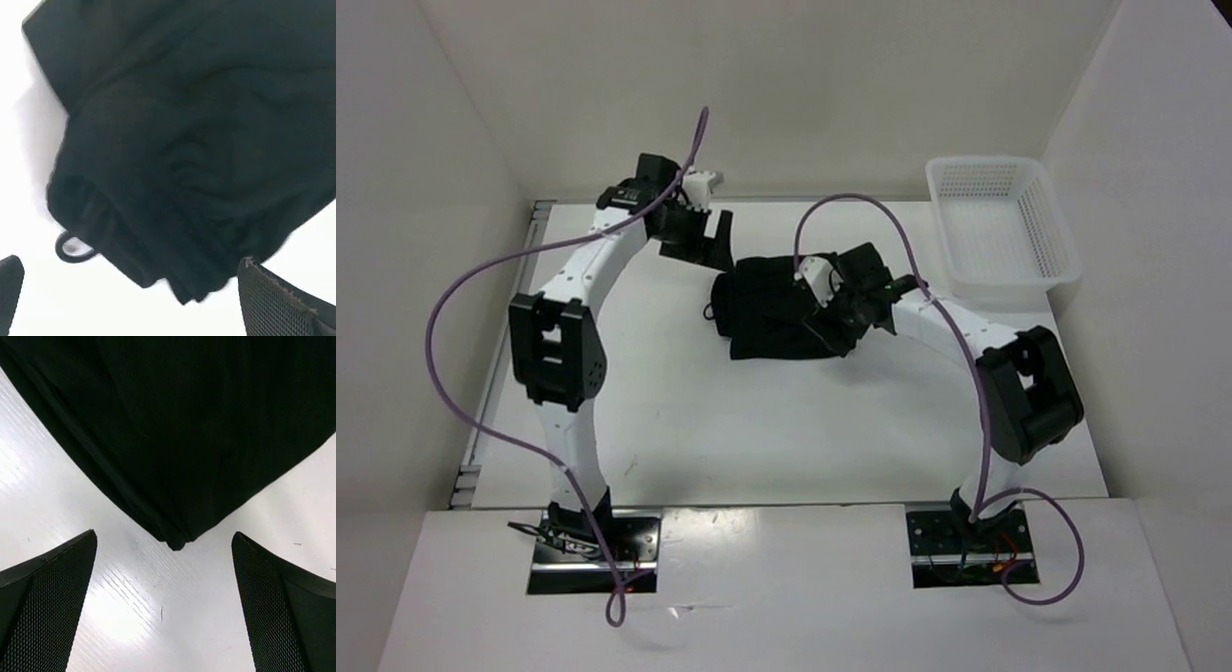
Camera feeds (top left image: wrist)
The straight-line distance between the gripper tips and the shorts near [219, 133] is 14.5 centimeters.
